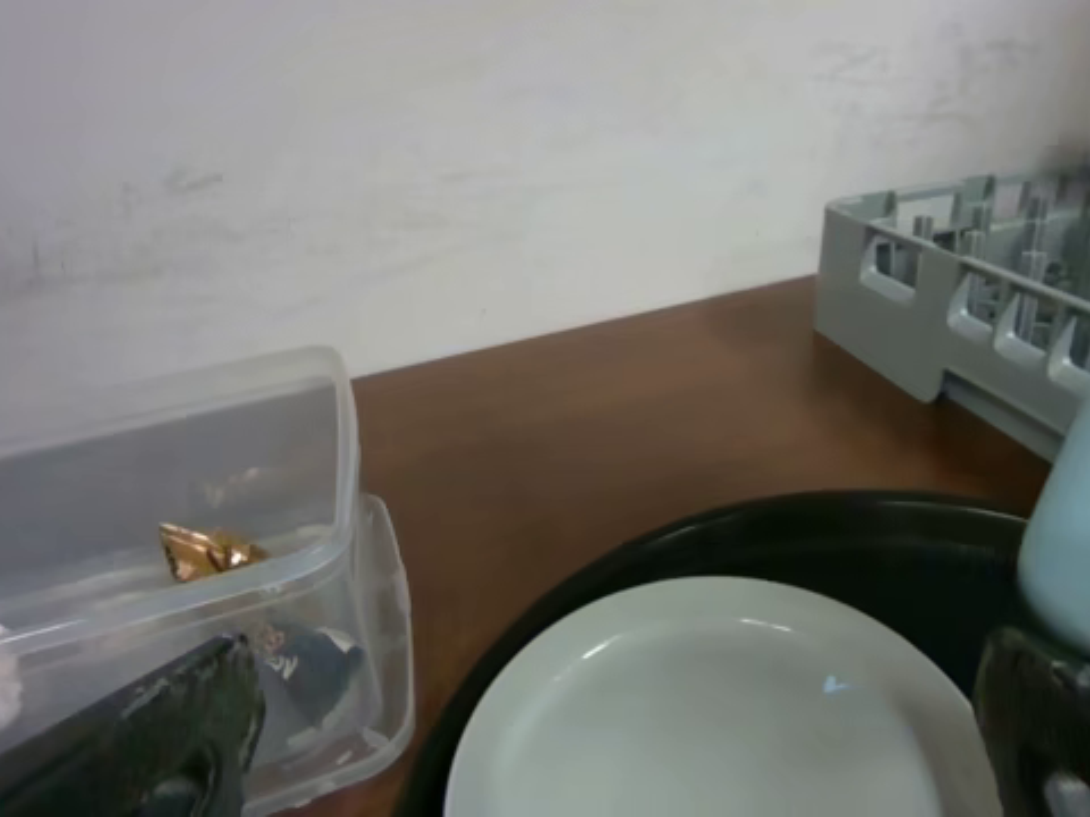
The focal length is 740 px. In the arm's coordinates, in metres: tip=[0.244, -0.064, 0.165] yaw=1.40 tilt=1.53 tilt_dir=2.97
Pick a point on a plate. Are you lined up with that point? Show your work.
Plate: at (716, 695)
Where the gripper would land if it went straight down: below the image
Gap right in the image ≈ 0.025 m
Gap up in the image ≈ 0.141 m
Image right, in the arm's axes = (cos(yaw), sin(yaw)) = (cos(1.40), sin(1.40)) = (0.170, 0.985)
Image up, in the arm's axes = (-sin(yaw), cos(yaw)) = (-0.985, 0.170)
Move = gap right · image right + gap up · image up = 0.025 · (0.170, 0.985) + 0.141 · (-0.985, 0.170) = (-0.135, 0.049) m
Goal = tip + move = (0.244, -0.064) + (-0.135, 0.049) = (0.109, -0.015) m
Distance to move = √((-0.135)² + 0.049²) = 0.144 m
Lined up (within 0.02 m)? 0.144 ≥ 0.02, so no
